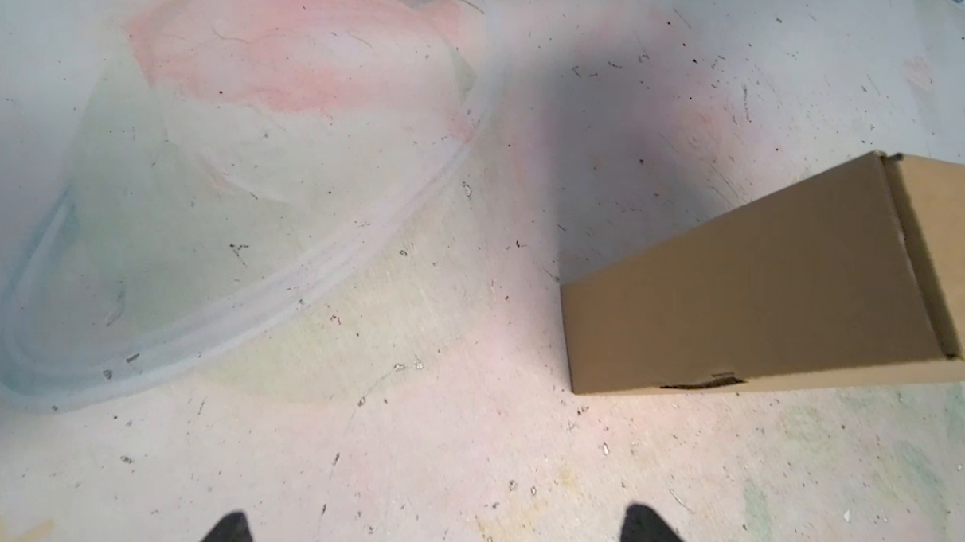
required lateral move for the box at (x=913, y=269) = right
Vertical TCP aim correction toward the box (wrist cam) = up
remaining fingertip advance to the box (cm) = 5.0
